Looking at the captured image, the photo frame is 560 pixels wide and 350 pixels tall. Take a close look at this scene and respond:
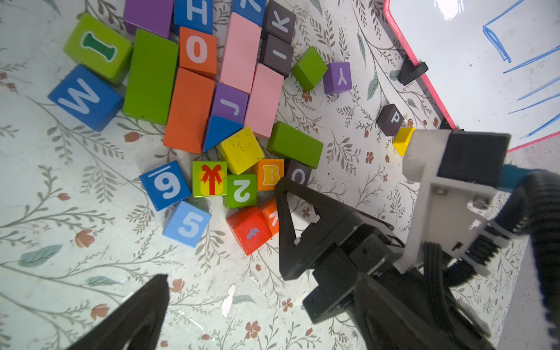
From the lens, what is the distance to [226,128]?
0.524 ft

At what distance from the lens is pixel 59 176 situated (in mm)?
139

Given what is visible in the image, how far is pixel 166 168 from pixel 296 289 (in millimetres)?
196

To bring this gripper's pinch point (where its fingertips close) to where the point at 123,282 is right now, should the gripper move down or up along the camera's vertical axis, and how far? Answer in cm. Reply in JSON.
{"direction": "down", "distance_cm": 3.3}

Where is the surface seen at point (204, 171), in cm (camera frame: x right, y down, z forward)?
(-5.2, -0.2, 16.4)

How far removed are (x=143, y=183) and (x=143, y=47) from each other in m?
0.094

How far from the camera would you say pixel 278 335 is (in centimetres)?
23.2

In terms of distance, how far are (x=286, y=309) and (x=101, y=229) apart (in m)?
0.206

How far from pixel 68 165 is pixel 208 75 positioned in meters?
0.122

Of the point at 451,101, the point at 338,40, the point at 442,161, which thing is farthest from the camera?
the point at 451,101

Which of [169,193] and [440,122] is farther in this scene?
[440,122]

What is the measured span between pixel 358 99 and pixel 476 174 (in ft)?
0.624

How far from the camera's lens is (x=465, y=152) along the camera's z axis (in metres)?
0.103

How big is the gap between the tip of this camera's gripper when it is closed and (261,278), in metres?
0.136

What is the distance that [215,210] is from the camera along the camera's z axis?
0.190 m

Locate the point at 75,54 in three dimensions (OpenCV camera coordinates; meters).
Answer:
(-0.122, -0.072, 0.125)

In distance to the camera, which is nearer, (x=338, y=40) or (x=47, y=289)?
(x=47, y=289)

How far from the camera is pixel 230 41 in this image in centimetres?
17.2

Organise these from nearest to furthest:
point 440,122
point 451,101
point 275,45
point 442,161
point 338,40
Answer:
point 442,161 < point 275,45 < point 338,40 < point 451,101 < point 440,122

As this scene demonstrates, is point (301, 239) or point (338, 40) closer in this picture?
point (301, 239)

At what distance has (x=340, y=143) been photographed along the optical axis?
0.837ft

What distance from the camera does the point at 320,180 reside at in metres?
0.244

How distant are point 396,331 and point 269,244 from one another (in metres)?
0.158

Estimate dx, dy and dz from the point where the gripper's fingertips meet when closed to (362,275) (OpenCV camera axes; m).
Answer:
(0.044, -0.006, -0.005)

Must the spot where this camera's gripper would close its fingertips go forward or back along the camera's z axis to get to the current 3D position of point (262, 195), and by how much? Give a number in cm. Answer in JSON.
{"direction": "forward", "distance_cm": 11.5}

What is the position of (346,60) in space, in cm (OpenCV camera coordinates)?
(10.2, -13.5, 25.0)

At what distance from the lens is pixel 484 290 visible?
43.1cm
